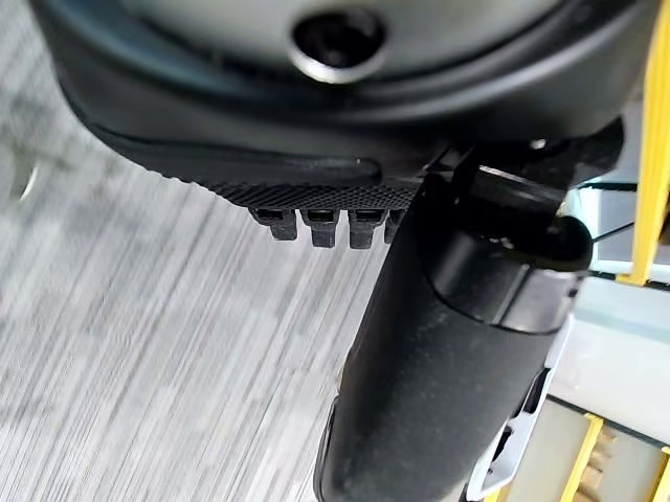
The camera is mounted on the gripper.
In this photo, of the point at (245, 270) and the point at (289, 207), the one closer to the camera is the point at (289, 207).
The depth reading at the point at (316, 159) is 2.4 inches.
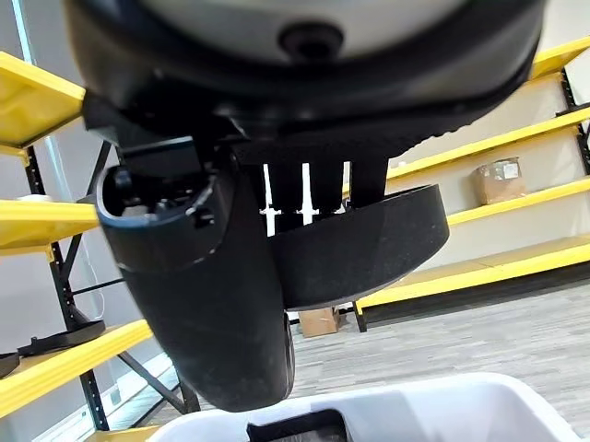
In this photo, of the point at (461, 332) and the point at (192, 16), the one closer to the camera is the point at (192, 16).
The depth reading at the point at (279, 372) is 3.3 inches.
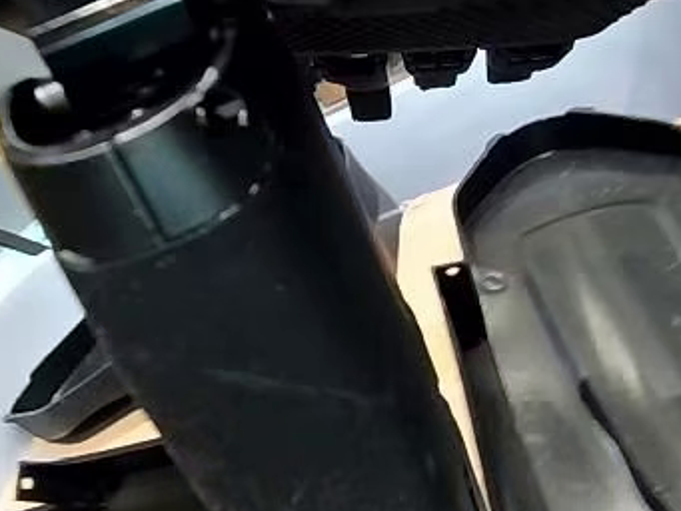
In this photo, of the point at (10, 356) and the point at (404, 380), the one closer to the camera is the point at (404, 380).
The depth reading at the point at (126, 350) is 2.5 inches.
